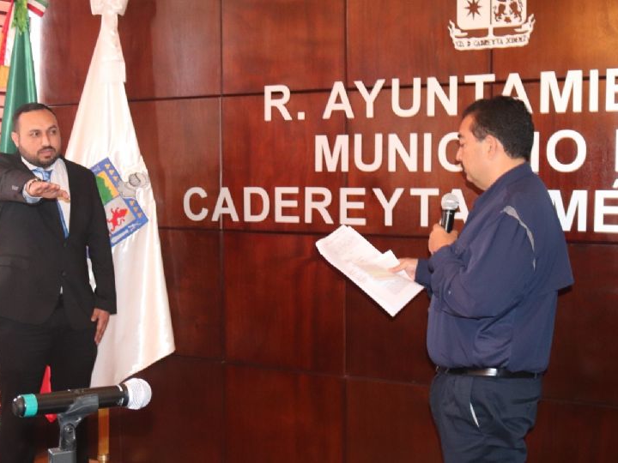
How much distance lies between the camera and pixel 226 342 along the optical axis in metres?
3.78

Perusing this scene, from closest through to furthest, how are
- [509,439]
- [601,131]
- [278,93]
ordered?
[509,439], [601,131], [278,93]

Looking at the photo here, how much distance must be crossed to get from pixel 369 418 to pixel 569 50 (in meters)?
1.86

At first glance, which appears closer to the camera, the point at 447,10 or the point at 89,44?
the point at 447,10

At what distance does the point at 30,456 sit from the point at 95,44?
6.91 feet

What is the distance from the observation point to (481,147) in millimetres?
2445

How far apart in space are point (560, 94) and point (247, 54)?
1.48 m

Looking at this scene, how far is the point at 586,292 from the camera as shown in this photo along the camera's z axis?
3064 millimetres

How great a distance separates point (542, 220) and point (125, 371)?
7.49 feet

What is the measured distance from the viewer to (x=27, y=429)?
3.21m

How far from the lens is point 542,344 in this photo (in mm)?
2381

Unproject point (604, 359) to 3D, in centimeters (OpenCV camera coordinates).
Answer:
(121, 53, 305)

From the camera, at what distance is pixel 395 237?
336 centimetres

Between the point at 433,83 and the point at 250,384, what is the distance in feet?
5.69

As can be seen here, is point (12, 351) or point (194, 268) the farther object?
point (194, 268)

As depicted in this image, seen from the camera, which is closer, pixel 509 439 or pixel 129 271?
pixel 509 439

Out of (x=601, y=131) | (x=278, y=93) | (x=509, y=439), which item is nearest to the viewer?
(x=509, y=439)

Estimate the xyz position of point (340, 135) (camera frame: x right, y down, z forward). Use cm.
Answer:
(15, -45, 342)

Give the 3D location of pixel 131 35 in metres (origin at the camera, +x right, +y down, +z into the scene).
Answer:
(-0.94, -1.04, 3.86)

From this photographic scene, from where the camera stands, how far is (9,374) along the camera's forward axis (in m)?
3.18

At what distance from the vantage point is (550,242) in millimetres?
2349

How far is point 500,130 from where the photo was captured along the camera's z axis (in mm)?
2415

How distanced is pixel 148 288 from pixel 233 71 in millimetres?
1169
